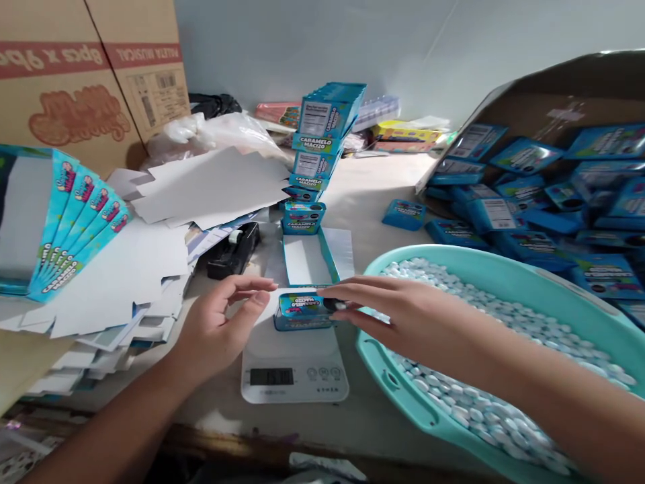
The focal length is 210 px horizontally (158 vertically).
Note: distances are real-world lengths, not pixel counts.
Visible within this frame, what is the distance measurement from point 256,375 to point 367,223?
462 mm

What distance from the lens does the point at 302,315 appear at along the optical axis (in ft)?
0.755

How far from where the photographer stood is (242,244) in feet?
1.164

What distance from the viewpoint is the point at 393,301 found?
0.170 metres

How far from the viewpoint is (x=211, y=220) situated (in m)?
0.356

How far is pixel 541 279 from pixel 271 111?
94.4 cm

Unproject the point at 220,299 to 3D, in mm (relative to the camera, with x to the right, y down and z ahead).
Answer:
(-92, 71, 179)

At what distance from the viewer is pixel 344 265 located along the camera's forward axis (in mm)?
451

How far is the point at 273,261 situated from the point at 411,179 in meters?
0.632

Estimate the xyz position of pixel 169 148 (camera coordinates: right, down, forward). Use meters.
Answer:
(-0.377, -0.313, 0.459)

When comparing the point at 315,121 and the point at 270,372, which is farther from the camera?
the point at 315,121

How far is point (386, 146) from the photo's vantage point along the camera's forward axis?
90.4cm

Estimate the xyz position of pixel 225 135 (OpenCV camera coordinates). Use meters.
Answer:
(-0.229, -0.340, 0.474)

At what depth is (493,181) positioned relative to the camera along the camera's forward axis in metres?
0.696

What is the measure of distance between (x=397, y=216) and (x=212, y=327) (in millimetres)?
518

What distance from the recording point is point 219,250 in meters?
0.351

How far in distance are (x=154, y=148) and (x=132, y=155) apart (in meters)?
0.060

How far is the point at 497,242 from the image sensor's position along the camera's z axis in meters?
0.545

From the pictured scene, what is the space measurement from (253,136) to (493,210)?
1.910 feet
